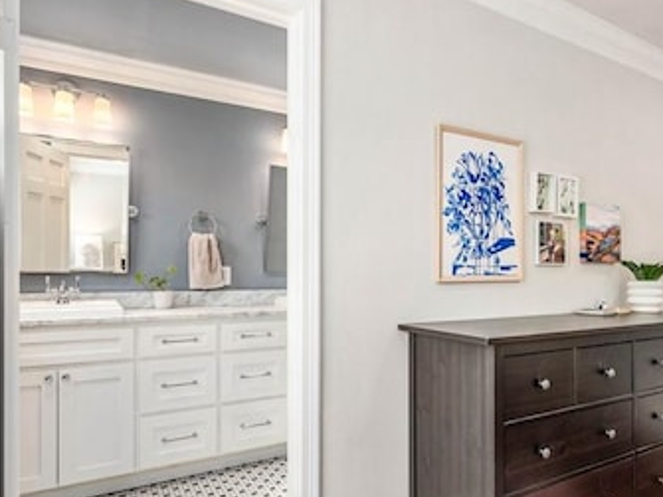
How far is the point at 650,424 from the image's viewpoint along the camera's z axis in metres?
1.95

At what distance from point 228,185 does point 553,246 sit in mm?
2290

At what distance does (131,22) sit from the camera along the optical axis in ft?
9.72

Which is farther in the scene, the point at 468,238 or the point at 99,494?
the point at 99,494

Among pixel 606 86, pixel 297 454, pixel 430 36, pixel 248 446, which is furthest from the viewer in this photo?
pixel 248 446

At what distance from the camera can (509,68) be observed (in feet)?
7.73

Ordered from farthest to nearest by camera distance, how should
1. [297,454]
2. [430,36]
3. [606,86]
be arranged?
[606,86], [430,36], [297,454]

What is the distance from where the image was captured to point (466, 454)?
169 cm

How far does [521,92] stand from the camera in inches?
94.2

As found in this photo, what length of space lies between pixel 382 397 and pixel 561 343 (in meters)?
0.69

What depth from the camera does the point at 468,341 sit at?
165 cm

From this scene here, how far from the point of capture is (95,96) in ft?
11.4

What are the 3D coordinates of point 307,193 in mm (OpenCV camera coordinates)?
(-67, -186, 1842)

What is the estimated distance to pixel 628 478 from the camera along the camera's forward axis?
74.0 inches

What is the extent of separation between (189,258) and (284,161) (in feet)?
3.26

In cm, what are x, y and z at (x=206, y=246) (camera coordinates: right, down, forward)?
(-80, 0, 366)

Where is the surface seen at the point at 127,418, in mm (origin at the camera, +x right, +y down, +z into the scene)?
(-1061, 916, 2918)

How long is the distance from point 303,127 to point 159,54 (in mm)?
1901

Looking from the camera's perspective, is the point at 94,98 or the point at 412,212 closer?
the point at 412,212

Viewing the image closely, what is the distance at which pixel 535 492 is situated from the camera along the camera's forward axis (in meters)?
1.63

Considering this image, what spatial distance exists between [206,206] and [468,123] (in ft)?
6.89

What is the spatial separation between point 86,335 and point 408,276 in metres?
1.77

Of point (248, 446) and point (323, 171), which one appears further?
point (248, 446)
